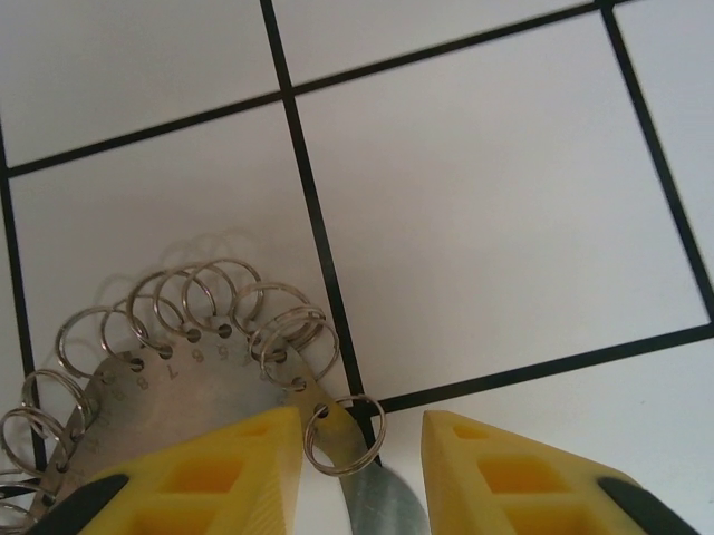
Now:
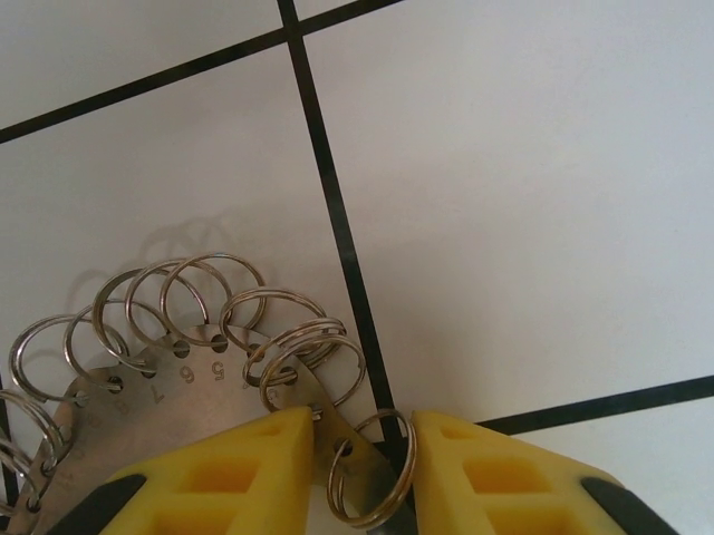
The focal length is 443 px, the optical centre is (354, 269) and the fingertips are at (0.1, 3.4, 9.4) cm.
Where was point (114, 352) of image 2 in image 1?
[140, 337]
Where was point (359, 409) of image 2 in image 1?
[334, 379]
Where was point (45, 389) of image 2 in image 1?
[80, 368]
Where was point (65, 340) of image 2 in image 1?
[100, 327]
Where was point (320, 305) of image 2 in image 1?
[305, 295]
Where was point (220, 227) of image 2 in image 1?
[225, 240]
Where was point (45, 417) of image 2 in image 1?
[78, 390]
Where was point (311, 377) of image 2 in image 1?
[298, 357]
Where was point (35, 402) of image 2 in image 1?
[71, 378]
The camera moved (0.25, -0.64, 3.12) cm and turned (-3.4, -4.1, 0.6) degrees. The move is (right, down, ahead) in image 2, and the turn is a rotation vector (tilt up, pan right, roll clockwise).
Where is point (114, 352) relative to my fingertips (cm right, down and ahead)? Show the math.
Same point in image 1: (140, 337)
Lens distortion: small
Without the rotation = (140, 337) rotated by (3.4, 4.1, -0.6) degrees = (180, 311)
Shift in x = 180 − 114 = 66 px
Pixels from centre = 180 − 354 = -174 px
Depth = (focal length × move right − pixels from centre × move ahead) ÷ shift = (443 × 0.25 − (-174) × 3.12) ÷ 66 = (110.75 − (-542.88)) ÷ 66 = 653.63 ÷ 66 = 9.9 cm
Right of the camera = (x − centre x) × depth ÷ focal length = (114 − 354) × 9.9 ÷ 443 = -5.4 cm
Down from the camera = (y − centre y) × depth ÷ focal length = (352 − 269) × 9.9 ÷ 443 = 1.9 cm
Offset = (right, down, depth) − fingertips = (-5.4, 1.9, 9.9) − (0.1, 3.4, 9.4) = (-5.5, -1.5, 0.5) cm
Would the fingertips close on that exact spot? no
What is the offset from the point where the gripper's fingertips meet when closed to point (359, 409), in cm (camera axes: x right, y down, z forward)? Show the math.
Same point in image 1: (334, 379)
Lens distortion: small
Without the rotation = (334, 379) rotated by (3.4, 4.1, -0.6) degrees = (367, 351)
Shift in y = 351 − 409 = -58 px
Pixels from centre = 351 − 269 = 82 px
Depth = (focal length × move down − pixels from centre × move ahead) ÷ shift = (443 × (-0.64) − 82 × 3.12) ÷ (-58) = (-283.52 − 255.84) ÷ (-58) = -539.36 ÷ (-58) = 9.3 cm
Right of the camera = (x − centre x) × depth ÷ focal length = (359 − 354) × 9.3 ÷ 443 = 0.1 cm
Down from the camera = (y − centre y) × depth ÷ focal length = (409 − 269) × 9.3 ÷ 443 = 2.9 cm
Offset = (right, down, depth) − fingertips = (0.1, 2.9, 9.3) − (0.1, 3.4, 9.4) = (0.0, -0.5, -0.1) cm
Would the fingertips close on that exact spot? yes
